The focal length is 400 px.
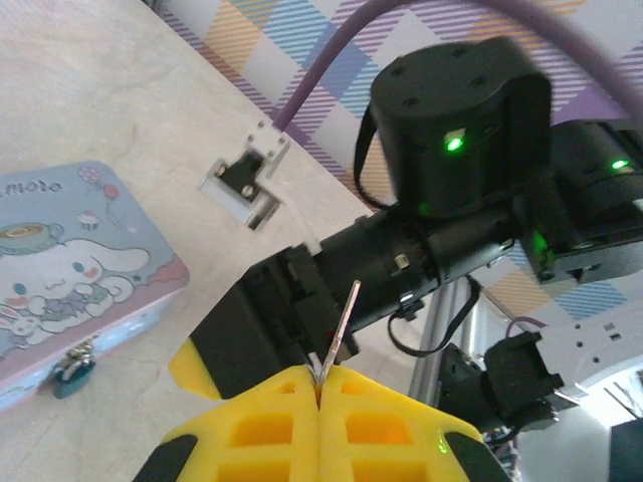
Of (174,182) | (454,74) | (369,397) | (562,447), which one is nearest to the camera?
(369,397)

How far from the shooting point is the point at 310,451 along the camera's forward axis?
0.060 meters

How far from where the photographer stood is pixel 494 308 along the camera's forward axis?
0.724 metres

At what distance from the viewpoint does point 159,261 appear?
296 millimetres

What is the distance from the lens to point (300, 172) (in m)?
0.623

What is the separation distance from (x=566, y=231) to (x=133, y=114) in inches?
18.86

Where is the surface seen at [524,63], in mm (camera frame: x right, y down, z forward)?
(80, -69, 150)

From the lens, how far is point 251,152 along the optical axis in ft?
0.675

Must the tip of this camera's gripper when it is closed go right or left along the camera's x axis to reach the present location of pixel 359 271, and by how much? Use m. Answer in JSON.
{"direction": "right", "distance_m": 0.022}

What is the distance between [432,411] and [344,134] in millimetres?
680

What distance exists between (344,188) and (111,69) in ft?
1.236

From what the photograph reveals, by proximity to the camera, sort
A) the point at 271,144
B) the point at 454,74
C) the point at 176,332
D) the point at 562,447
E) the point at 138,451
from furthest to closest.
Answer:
the point at 562,447 > the point at 176,332 > the point at 138,451 > the point at 271,144 > the point at 454,74

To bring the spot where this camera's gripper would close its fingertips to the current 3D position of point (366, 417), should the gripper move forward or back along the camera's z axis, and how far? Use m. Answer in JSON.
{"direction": "back", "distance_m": 0.021}

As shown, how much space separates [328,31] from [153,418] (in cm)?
60.5

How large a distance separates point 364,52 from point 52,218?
1.755 feet

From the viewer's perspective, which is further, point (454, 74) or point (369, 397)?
point (454, 74)

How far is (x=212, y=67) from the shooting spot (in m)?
0.654

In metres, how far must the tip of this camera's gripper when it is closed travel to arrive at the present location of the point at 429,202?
0.117

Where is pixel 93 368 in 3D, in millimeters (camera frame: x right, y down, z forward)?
(-156, 89, 275)

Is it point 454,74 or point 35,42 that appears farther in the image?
point 35,42

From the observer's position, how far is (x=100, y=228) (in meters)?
0.283

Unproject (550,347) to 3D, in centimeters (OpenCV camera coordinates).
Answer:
(23.7, 10.7, 39.5)

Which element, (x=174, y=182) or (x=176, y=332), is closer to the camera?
(x=176, y=332)

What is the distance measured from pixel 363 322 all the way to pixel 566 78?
0.519 meters

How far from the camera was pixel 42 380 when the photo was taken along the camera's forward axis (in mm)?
255

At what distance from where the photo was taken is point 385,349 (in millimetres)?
493

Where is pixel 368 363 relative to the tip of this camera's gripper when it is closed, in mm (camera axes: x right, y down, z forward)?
(61, 107, 371)
